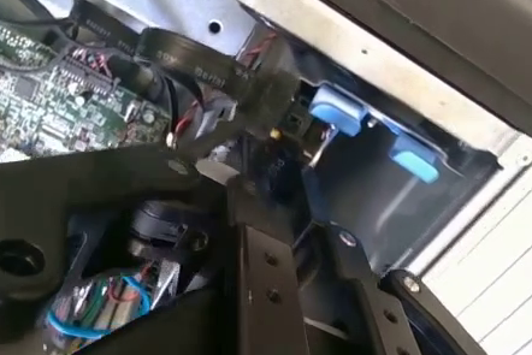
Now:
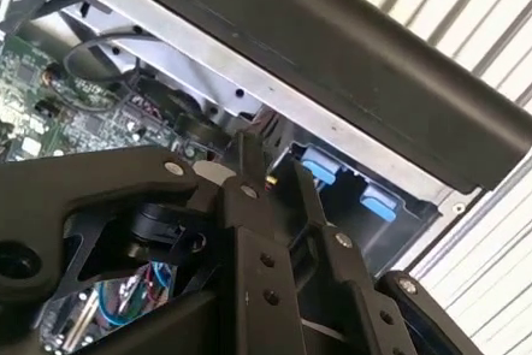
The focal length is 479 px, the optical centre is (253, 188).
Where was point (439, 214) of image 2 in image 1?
[498, 168]
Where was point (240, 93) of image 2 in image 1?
[214, 27]
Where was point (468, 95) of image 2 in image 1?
out of view
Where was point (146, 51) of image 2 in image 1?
out of view
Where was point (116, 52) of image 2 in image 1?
out of view
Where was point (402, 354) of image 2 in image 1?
on the gripper
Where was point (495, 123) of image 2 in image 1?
out of view
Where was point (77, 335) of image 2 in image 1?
hidden
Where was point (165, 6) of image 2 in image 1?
out of view
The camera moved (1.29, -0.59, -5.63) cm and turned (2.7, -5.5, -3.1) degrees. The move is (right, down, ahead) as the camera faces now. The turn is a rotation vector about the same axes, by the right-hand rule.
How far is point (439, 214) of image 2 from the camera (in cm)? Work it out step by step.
In image 1: (498, 168)
Lens distortion: small
Corrected for the turn = (498, 168) rotated by (-2.7, 5.5, 3.1) degrees = (559, 205)
Shift in x = 559 - 439 = 120 px
Pixels from centre = 559 - 253 = 306 px
Depth = (focal length * move right - pixels from centre * move ahead) / shift = (479 * 1.29 - 306 * (-5.63)) / 120 = (617.91 - (-1722.78)) / 120 = 2340.69 / 120 = 19.5 cm
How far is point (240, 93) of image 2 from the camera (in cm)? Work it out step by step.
In image 1: (214, 27)
Lens distortion: small
Corrected for the turn = (214, 27) rotated by (-2.7, 5.5, 3.1) degrees = (268, 51)
Shift in y = 51 - 93 = -42 px
Pixels from centre = 51 - 188 = -137 px
Depth = (focal length * move down - pixels from centre * move ahead) / shift = (479 * (-0.59) - (-137) * (-5.63)) / (-42) = (-282.61 - 771.31) / (-42) = -1053.92 / (-42) = 25.1 cm
